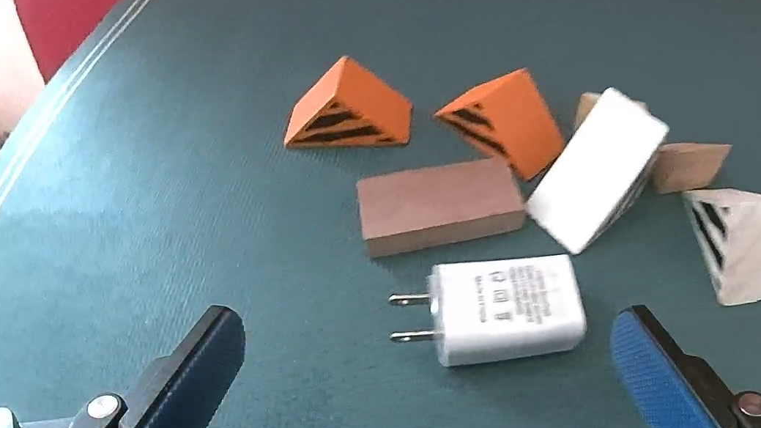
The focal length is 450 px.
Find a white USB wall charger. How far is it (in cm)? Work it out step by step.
Position in the image: (506, 310)
Edges: (481, 262), (491, 362)
Span in pixels = √((491 - 481)² + (362 - 262)²) = 100 px
Real span ≈ 3.0 cm
Distance = focal length · real span / span in pixels = 450 · 3.0 / 100 = 13.5 cm
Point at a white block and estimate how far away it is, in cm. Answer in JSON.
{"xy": [598, 169], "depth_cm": 16.0}
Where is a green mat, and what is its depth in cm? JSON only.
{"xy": [134, 250], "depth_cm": 16.4}
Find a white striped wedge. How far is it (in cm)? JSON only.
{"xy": [739, 242], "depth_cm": 14.1}
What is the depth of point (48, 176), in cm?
19.5
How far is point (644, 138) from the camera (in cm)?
15.1
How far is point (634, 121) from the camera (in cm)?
15.3
